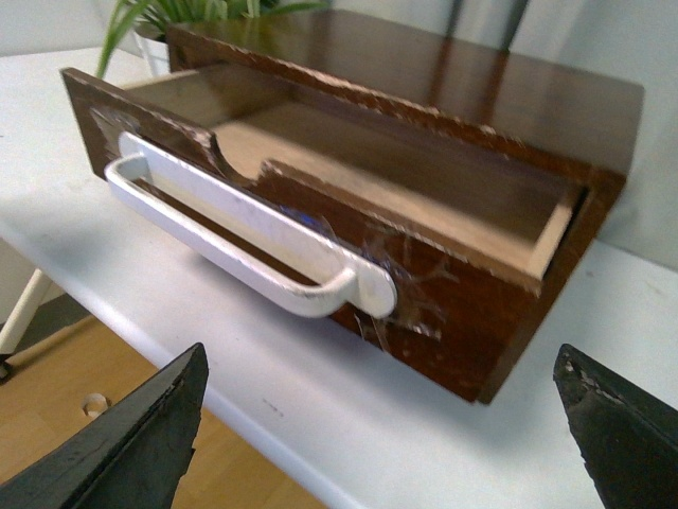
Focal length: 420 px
- Between the surface at (293,286) and the surface at (676,173), which is further from where the shot was taken?
= surface at (676,173)
- Please report the distance between the lens and the surface at (38,303). Report lengths in centimetres. Round it. Number only.
= 130
- How much further away from here is the surface at (236,94) than the surface at (462,391) (centimetres)? Round it. Number only.
= 20
- Find the distance between the surface at (94,493) and the camera. Report lengths in centimetres. Round it. Number only.
= 6
- What's the distance to the surface at (390,322) from the camera position (centimetres)? Round it. Number only.
= 21
- Judging from the image, how far is the surface at (293,286) from the surface at (676,173) (centimetres)? Round it. Number only.
= 52
- Judging from the image, how far is the surface at (236,94) from the surface at (94,493) (centimetres)? Round it. Number only.
= 40
